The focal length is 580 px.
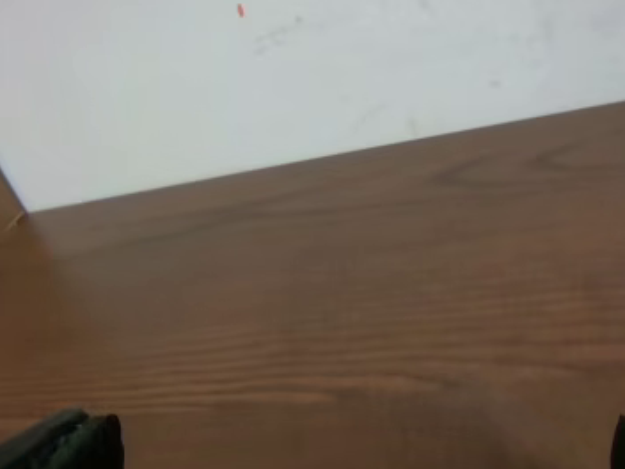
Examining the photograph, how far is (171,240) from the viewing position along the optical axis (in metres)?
0.572

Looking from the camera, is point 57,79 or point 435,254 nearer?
point 435,254

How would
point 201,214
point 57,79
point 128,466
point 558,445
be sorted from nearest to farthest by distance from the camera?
point 558,445, point 128,466, point 201,214, point 57,79

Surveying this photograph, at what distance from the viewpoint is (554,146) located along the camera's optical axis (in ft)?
1.670

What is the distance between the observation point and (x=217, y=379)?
0.378 meters

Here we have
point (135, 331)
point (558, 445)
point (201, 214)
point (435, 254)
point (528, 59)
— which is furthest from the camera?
point (201, 214)

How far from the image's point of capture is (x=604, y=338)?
30.7cm

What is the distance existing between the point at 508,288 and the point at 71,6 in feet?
1.662

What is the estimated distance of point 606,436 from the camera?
0.257m

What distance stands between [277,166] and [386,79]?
0.515ft

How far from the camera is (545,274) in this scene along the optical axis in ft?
1.202

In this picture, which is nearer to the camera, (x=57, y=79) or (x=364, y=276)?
(x=364, y=276)

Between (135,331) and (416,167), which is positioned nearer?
(135,331)

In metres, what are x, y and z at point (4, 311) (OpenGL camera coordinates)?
(-0.276, -0.070, -0.547)

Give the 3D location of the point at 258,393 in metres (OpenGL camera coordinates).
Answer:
(-0.032, -0.097, -0.356)

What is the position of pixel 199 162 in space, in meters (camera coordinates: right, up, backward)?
(-0.126, 0.081, -0.671)

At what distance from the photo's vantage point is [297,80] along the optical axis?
0.600 m

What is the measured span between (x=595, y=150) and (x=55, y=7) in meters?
0.539

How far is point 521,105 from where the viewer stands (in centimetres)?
57.1

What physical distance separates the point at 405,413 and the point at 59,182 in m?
0.562

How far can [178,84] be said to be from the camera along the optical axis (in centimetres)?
62.4

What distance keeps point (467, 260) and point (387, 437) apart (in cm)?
15.6

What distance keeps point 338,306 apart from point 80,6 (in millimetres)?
418
